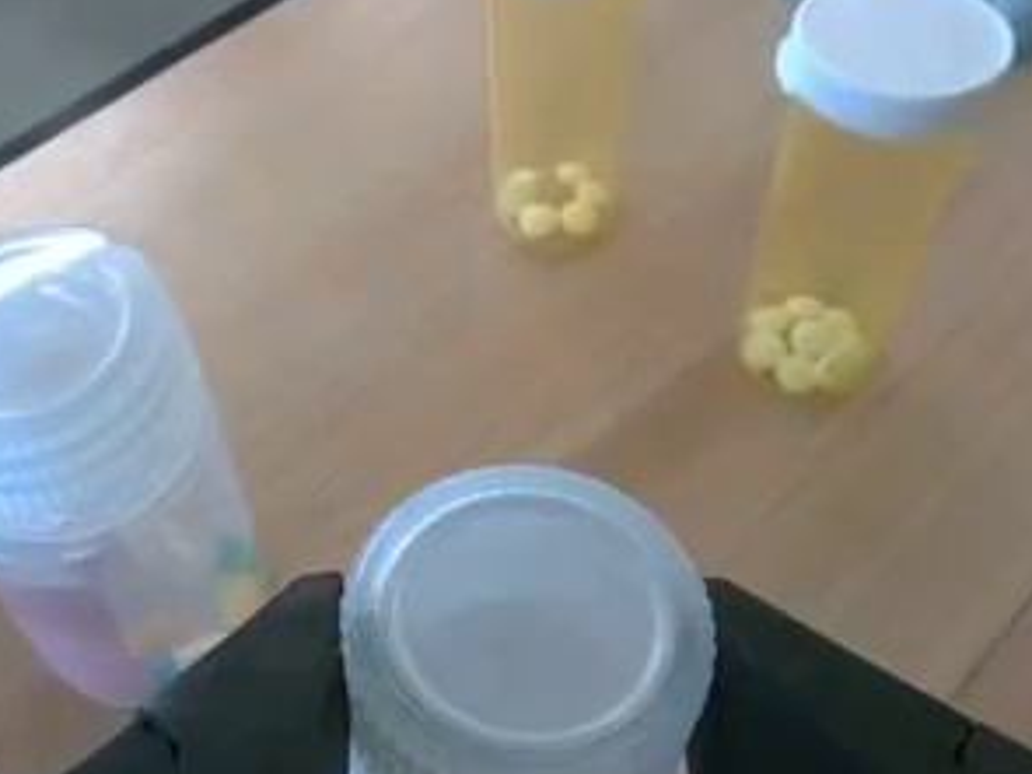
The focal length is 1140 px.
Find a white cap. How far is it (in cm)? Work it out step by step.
Location: (893, 57)
Edge pixels: (800, 10), (985, 94)
Size in pixels = √((985 - 800)² + (94 - 10)²) = 203 px
Actual size ≈ 2.5 cm
Depth = focal length · actual size / size in pixels = 1140 · 2.5 / 203 = 14.0 cm
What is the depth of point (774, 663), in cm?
8.6
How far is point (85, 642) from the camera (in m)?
0.150
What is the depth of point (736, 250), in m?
0.205
